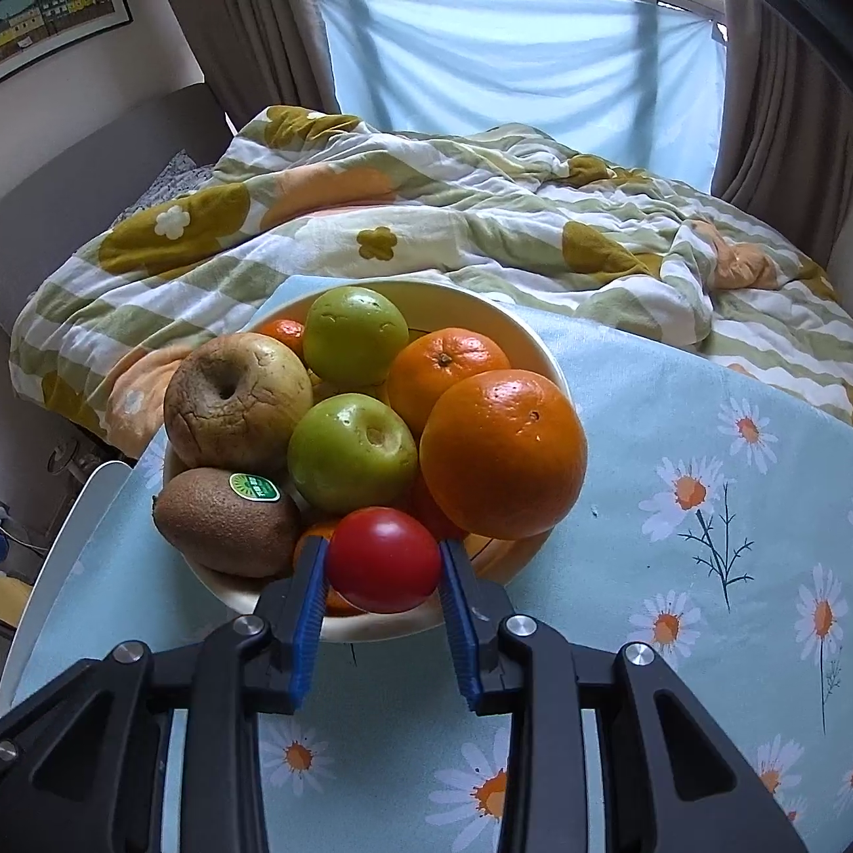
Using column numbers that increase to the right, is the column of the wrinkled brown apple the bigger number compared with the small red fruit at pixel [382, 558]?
No
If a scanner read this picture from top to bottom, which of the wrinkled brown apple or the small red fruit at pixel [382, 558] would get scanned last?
The small red fruit
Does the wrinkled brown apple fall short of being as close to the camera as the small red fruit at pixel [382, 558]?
Yes
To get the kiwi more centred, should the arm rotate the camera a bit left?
Yes
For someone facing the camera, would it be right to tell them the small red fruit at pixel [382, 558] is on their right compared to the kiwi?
No
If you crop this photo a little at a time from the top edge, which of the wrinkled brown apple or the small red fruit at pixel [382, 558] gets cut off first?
The wrinkled brown apple
